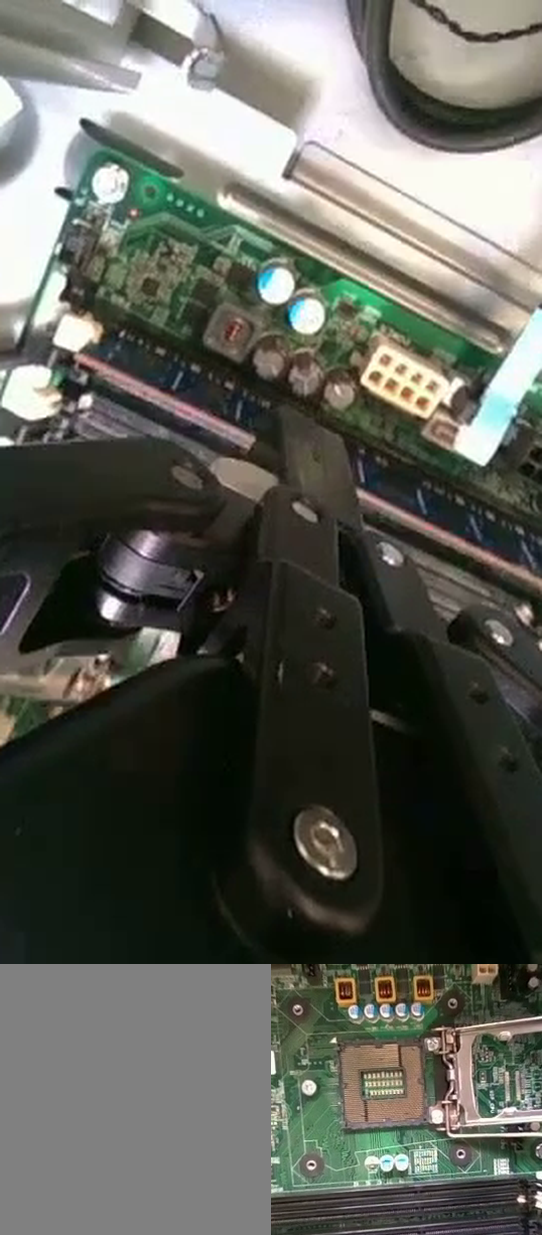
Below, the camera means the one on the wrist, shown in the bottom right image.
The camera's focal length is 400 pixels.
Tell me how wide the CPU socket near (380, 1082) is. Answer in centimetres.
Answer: 4.0 centimetres
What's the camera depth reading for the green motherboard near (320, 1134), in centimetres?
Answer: 19.8 centimetres
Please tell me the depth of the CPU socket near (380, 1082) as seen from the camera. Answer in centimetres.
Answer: 19.7 centimetres
